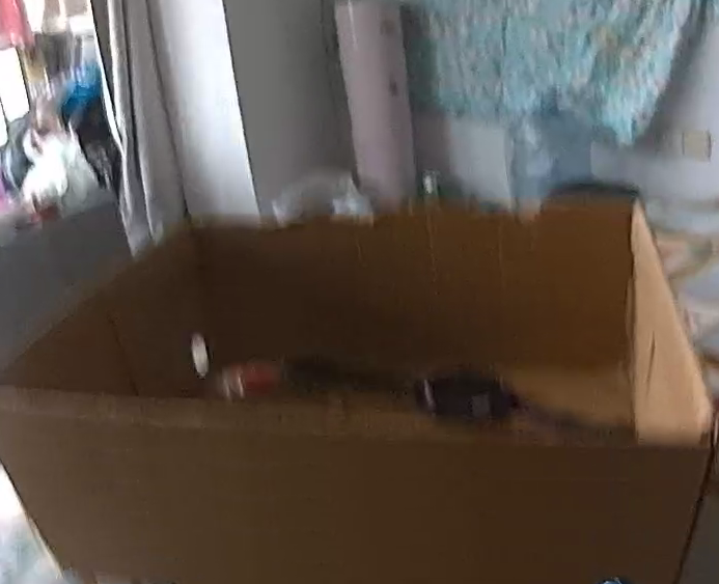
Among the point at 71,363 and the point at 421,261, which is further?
the point at 421,261

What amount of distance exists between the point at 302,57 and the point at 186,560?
2005 mm

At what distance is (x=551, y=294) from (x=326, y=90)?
76.76 inches

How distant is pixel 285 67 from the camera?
195.9cm

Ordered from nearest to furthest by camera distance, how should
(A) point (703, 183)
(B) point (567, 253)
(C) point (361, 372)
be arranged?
1. (B) point (567, 253)
2. (C) point (361, 372)
3. (A) point (703, 183)

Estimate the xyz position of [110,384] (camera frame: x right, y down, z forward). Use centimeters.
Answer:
(-14.2, 4.7, 34.0)

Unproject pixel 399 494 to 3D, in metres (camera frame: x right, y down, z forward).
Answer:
(0.012, 0.063, 0.191)

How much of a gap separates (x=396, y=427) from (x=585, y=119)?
6.370ft

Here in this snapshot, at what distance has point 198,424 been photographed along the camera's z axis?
0.201 metres

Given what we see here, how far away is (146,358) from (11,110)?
2.676m

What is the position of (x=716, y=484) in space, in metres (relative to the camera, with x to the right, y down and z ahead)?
(0.184, 0.092, 0.280)

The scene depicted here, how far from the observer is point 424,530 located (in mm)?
195

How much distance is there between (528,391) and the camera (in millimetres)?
377

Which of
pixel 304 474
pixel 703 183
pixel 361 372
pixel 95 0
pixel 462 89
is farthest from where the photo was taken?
pixel 462 89

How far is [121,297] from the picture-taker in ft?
1.161

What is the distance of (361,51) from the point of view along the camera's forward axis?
75.95 inches

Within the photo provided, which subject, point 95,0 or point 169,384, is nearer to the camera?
point 169,384

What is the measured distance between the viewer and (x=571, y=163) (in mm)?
1870

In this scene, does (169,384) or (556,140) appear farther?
(556,140)

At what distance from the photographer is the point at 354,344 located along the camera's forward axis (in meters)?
0.432

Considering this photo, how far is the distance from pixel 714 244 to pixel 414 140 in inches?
67.81

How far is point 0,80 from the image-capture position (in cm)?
238.8

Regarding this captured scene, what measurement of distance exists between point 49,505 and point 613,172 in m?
2.027
